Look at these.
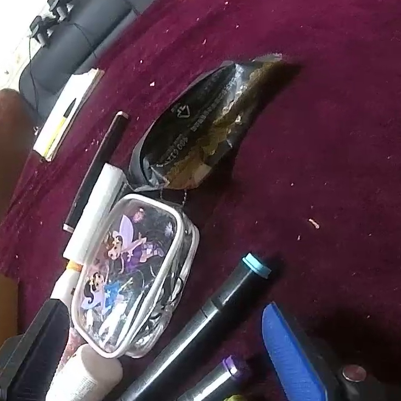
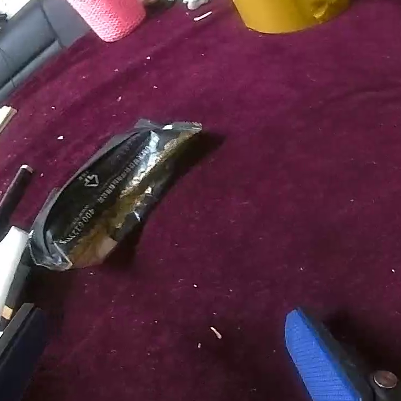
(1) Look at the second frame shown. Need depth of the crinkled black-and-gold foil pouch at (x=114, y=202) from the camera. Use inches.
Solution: The z-distance from the camera to the crinkled black-and-gold foil pouch at (x=114, y=202) is 7.9 inches.
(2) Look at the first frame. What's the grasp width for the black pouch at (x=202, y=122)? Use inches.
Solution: To grasp the black pouch at (x=202, y=122), the gripper must open about 2.0 inches.
